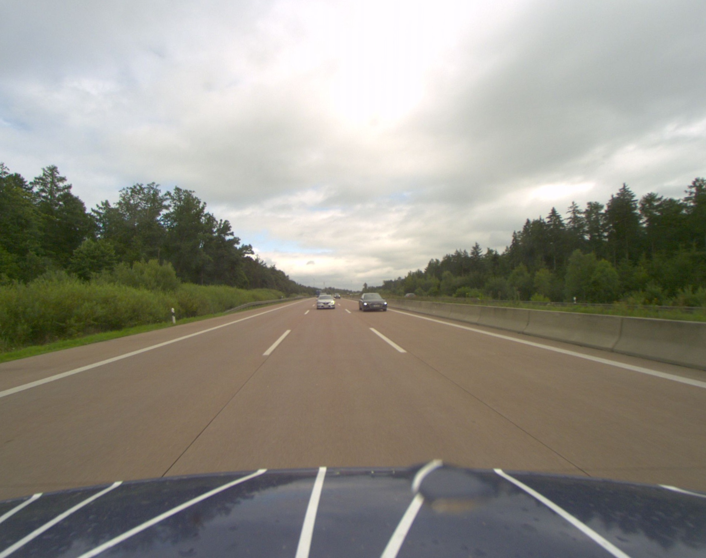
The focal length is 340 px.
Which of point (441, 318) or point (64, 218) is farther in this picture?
point (64, 218)

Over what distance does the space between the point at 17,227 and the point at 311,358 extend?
6317cm

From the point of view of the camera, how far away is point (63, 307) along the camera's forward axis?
599 inches

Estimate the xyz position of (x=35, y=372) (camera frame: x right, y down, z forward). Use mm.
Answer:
(-7688, 2244, 7466)

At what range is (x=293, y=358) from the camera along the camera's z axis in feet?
28.2

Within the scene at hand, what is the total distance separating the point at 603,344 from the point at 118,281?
3407 cm

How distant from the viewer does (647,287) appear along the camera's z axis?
48653mm

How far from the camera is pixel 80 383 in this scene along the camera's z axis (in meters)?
6.38

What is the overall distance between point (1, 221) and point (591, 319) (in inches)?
2662

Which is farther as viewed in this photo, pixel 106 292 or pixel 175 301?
pixel 175 301

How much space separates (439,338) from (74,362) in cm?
1090

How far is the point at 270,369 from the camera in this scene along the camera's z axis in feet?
24.3

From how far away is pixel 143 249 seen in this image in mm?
66182

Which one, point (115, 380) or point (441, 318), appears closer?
point (115, 380)

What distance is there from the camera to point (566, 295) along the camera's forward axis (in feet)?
222

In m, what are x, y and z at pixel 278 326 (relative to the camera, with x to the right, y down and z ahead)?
(-3.97, 2.47, 17.35)

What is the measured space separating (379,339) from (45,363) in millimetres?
9817

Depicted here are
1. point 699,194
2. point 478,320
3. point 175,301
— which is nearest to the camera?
point 478,320

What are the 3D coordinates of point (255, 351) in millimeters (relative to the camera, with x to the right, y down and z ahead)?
(-2918, 2150, 9724)

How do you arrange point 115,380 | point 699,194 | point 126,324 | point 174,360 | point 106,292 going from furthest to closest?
point 699,194 → point 106,292 → point 126,324 → point 174,360 → point 115,380

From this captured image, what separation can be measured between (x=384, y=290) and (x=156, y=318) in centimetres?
3051

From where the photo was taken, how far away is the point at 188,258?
6876cm

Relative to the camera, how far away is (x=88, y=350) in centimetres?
1050
